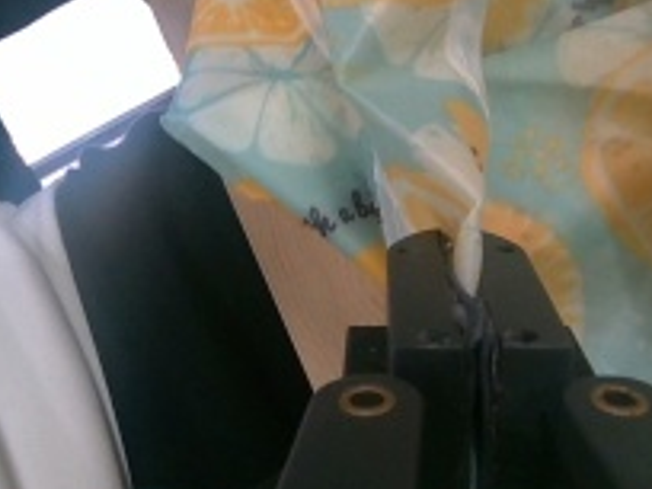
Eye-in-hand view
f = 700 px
farther from camera (the spot at (215,212) vs the spot at (362,391)):
spot at (215,212)
camera depth of the spot at (442,465) (cm):
8.0
the spot at (155,279) camera depth (cm):
30.1
nearer the camera, the spot at (305,129) or the spot at (417,372):
spot at (417,372)
distance the spot at (215,212) to the spot at (442,465) (cm):
23.9
line length the spot at (305,129) to the spot at (417,372) (cm):
6.2
